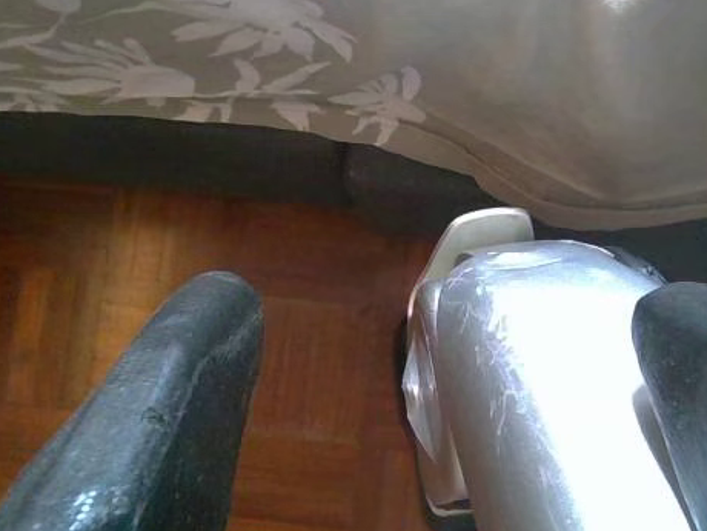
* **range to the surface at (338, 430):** 61 cm
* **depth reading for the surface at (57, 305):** 64 cm
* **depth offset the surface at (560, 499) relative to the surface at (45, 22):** -17 cm
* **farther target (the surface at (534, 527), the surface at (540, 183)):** the surface at (540, 183)
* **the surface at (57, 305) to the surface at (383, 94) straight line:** 47 cm
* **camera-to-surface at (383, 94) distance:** 31 cm
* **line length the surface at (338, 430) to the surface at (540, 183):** 38 cm
